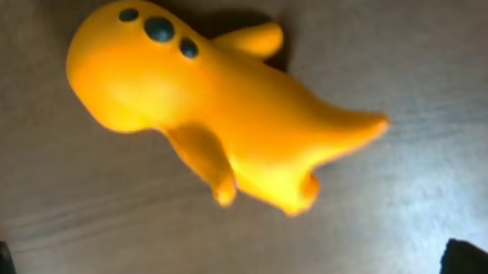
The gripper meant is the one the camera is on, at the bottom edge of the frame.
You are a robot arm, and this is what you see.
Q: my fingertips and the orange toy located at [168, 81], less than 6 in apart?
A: Yes
